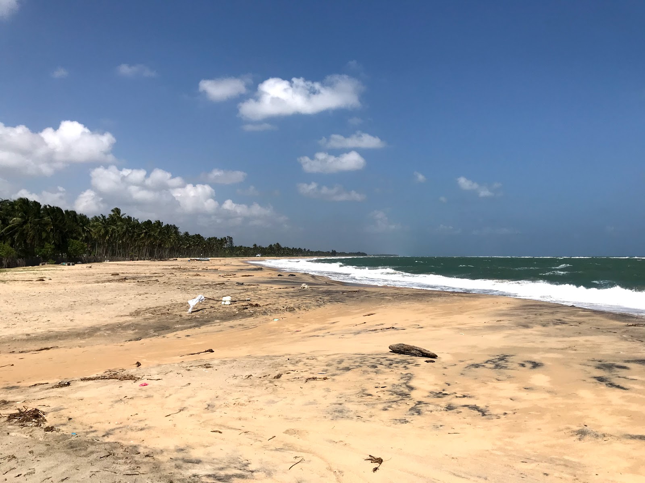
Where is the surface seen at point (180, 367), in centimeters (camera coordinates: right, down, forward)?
(-324, 289, 873)

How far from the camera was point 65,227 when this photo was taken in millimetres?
67062

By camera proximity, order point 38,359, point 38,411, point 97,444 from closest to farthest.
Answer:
1. point 97,444
2. point 38,411
3. point 38,359

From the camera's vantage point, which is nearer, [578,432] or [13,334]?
[578,432]

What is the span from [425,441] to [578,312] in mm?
16246

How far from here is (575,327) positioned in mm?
13359

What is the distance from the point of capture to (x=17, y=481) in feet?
12.9

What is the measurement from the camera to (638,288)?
32031 mm

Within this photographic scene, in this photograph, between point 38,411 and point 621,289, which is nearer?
point 38,411

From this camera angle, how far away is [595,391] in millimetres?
6605

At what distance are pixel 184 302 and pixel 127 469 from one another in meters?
15.8

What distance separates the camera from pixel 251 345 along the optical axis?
11719 millimetres

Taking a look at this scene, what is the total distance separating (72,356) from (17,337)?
343 cm

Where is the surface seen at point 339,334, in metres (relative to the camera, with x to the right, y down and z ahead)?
(0.58, 3.14, 12.93)

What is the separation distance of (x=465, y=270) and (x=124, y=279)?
51596mm

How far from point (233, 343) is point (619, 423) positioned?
977cm

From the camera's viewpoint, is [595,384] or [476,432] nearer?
[476,432]

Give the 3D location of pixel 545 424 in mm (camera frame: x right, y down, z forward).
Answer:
(3197, 2636, 5484)

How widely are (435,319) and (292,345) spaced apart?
24.1 ft

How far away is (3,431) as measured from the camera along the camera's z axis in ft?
17.0

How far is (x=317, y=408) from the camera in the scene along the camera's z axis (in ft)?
20.3

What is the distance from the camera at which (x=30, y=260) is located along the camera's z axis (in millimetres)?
62719

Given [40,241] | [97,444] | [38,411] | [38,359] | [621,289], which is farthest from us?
[40,241]
